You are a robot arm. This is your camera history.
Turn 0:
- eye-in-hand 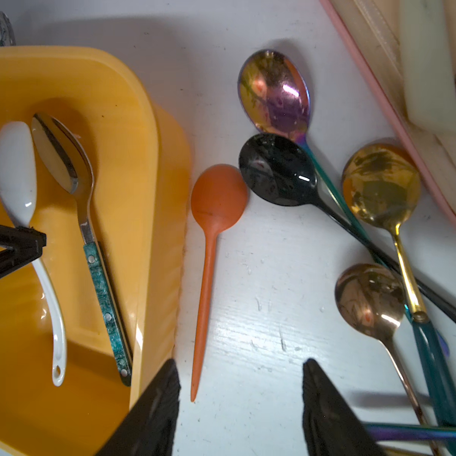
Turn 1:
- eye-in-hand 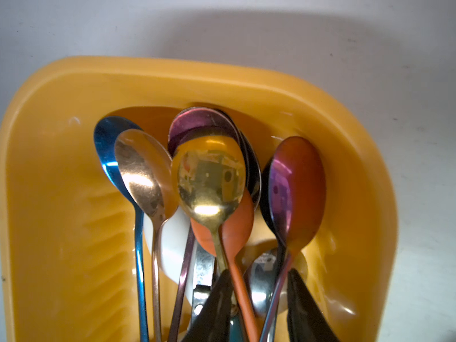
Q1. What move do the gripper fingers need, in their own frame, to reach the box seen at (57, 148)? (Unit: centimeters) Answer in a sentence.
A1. I can touch the box seen at (57, 148) with my fingertips by moving 9.4cm left, 5.6cm up and 2.2cm forward.

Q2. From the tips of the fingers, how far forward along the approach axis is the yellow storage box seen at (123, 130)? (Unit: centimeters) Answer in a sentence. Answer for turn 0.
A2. The approach-axis offset between the TCP and the yellow storage box seen at (123, 130) is 14.8cm.

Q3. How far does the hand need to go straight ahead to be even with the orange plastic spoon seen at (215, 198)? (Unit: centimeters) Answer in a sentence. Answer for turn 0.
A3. The forward offset of the orange plastic spoon seen at (215, 198) from the gripper's fingertips along the approach axis is 10.1cm.

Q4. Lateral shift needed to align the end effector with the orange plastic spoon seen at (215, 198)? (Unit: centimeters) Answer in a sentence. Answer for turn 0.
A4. To line the gripper up with the orange plastic spoon seen at (215, 198), it needs to move 1.5cm left.

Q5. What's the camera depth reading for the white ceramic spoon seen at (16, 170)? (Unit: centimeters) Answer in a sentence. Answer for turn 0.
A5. The distance between the camera and the white ceramic spoon seen at (16, 170) comes out to 15.4cm.

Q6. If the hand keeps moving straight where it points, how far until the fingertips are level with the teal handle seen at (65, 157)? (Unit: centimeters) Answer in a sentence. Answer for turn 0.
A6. Looking down the gripper's axis, the fingertips are behind the teal handle seen at (65, 157) by 13.4cm.

